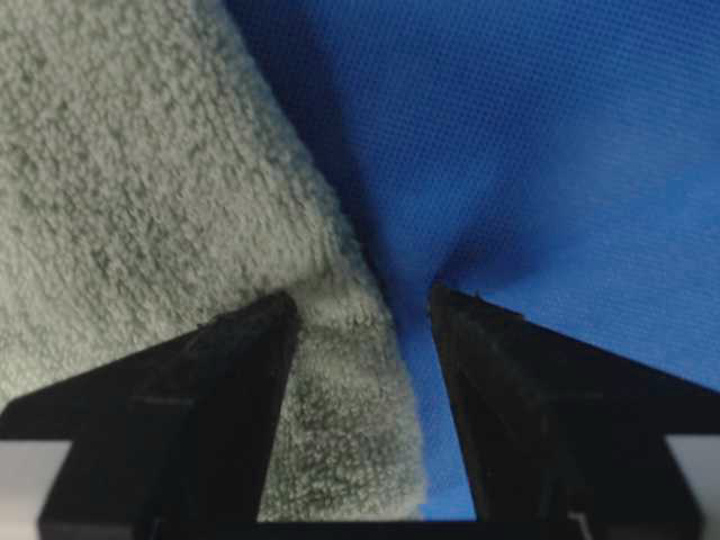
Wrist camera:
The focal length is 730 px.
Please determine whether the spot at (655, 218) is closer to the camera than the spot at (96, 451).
nope
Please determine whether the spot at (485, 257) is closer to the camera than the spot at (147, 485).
nope
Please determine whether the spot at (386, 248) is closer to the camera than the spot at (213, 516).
nope
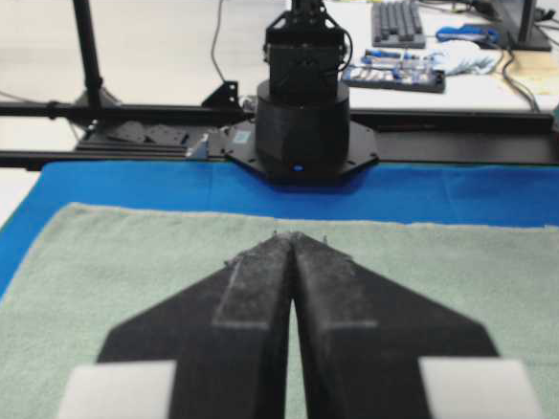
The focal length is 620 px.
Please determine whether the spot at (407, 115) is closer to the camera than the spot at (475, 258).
nope
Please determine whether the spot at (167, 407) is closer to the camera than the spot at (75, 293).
yep
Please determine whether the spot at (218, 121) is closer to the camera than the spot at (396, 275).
nope
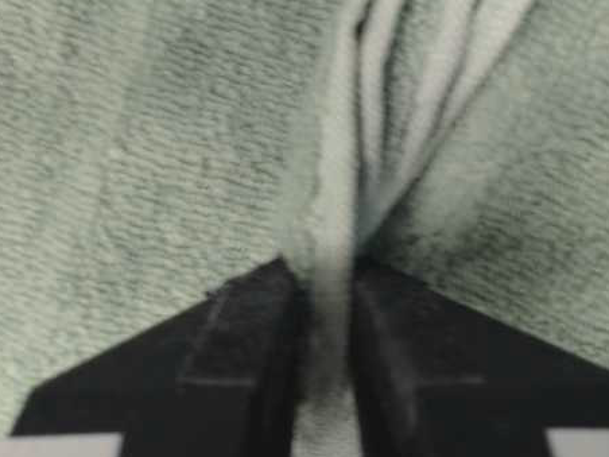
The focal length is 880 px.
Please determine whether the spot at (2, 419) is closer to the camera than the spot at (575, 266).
yep
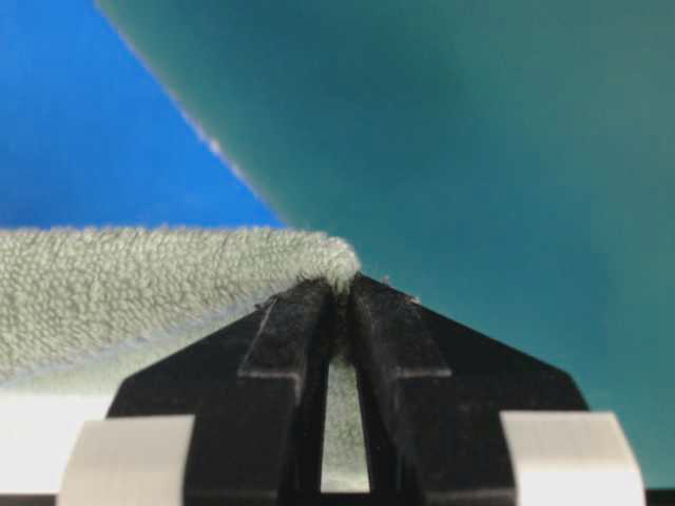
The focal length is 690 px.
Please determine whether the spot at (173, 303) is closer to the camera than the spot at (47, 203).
yep
